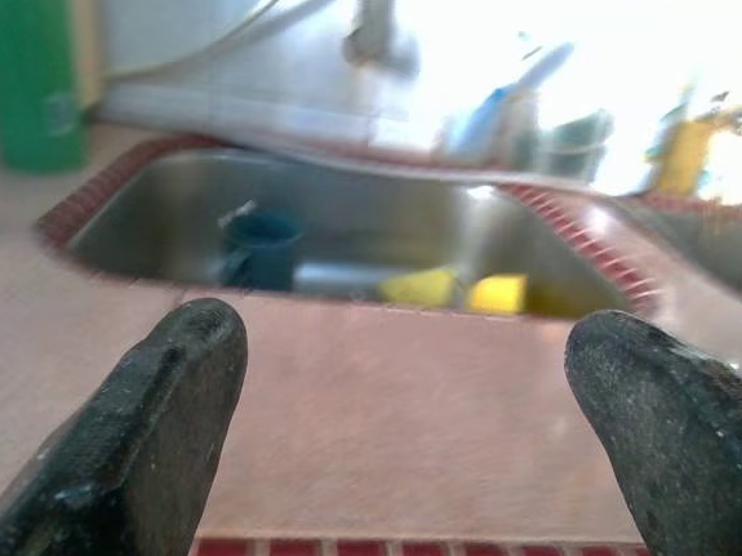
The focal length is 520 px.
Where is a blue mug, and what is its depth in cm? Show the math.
Pixel: (260, 238)
Opposite edges: (226, 244), (296, 255)
Size in pixels = √((296 − 226)² + (255 − 244)²) = 71 px
True size ≈ 7.0 cm
Distance from the camera = focal length × true size ÷ size in pixels = 520 × 7.0 ÷ 71 = 51.3 cm
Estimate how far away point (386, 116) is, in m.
0.650
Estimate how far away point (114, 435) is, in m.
0.060
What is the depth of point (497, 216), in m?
0.600
